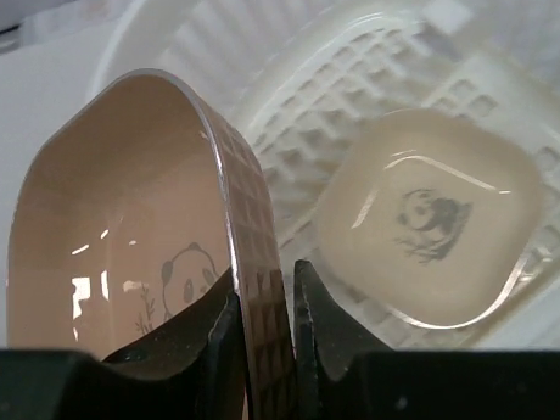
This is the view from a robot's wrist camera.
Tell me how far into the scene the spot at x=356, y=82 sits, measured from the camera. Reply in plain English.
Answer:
Seen from the camera, the spot at x=356, y=82 lies at a depth of 0.416 m.
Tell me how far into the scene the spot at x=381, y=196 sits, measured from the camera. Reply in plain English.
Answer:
Seen from the camera, the spot at x=381, y=196 lies at a depth of 0.367 m.
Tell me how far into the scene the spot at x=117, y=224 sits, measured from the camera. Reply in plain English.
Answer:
Seen from the camera, the spot at x=117, y=224 lies at a depth of 0.245 m.
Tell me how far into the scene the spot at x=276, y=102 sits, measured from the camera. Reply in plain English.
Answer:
Seen from the camera, the spot at x=276, y=102 lies at a depth of 0.442 m.
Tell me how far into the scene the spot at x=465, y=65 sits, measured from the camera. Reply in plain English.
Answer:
Seen from the camera, the spot at x=465, y=65 lies at a depth of 0.389 m.
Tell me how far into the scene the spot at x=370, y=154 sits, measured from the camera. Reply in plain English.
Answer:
Seen from the camera, the spot at x=370, y=154 lies at a depth of 0.364 m.
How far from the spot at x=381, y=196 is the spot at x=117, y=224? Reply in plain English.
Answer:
The 3D distance between the spot at x=117, y=224 and the spot at x=381, y=196 comes to 0.203 m.
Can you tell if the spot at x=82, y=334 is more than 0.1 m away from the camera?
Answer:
yes
